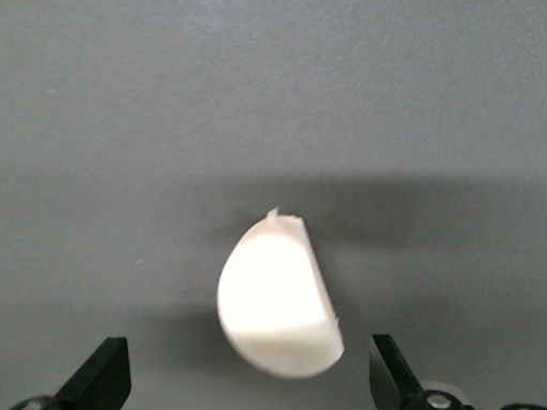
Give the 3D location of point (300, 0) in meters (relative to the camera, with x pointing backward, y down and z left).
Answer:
(-0.163, -0.081, -0.011)

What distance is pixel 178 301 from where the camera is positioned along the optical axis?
19.2cm

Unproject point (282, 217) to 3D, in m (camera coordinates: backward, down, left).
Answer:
(-0.177, 0.005, -0.004)

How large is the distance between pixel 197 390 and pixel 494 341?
0.141 m

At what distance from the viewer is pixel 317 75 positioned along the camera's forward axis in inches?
6.64

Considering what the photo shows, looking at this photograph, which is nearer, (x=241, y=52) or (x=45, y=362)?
(x=241, y=52)

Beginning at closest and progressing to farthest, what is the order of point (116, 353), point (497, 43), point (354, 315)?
point (116, 353) → point (497, 43) → point (354, 315)

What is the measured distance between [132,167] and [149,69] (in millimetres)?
42

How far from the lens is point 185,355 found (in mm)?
198

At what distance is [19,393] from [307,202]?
0.570ft

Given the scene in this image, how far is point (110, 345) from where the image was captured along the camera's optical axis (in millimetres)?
143

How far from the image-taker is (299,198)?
0.179 meters

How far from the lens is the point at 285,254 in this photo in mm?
155

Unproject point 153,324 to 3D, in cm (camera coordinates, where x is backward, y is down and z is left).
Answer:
(-19.6, 5.6, 5.7)

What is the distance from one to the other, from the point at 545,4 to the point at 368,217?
0.349 feet

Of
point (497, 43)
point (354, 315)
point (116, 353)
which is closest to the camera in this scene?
point (116, 353)

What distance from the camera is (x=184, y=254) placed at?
18.8 cm

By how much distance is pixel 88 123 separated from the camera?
17.8 cm

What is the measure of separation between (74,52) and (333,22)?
0.107 metres

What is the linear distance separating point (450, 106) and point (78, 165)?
0.159 m

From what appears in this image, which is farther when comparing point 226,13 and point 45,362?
point 45,362

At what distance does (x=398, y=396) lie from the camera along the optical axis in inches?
4.56
